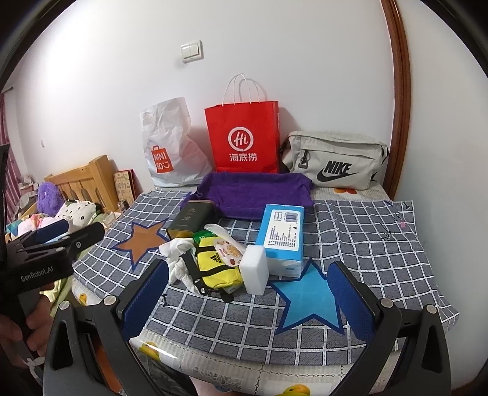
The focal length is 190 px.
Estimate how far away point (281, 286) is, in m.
0.319
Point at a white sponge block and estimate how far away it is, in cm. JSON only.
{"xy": [253, 267], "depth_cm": 26.8}
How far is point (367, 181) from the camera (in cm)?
55.6
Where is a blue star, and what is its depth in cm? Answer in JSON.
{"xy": [309, 298], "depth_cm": 28.9}
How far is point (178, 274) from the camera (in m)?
0.327
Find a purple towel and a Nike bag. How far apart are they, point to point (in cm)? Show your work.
Purple towel: pixel (239, 196), depth ≈ 58.9 cm
Nike bag: pixel (343, 160), depth ≈ 53.6 cm
Offset in the image plane ≈ 35.2 cm
Depth offset = 58.9 - 53.6 = 5.3 cm
Straight-line distance = √(offset in the image plane² + depth offset²) = √(35.2² + 5.3²) = 35.6 cm
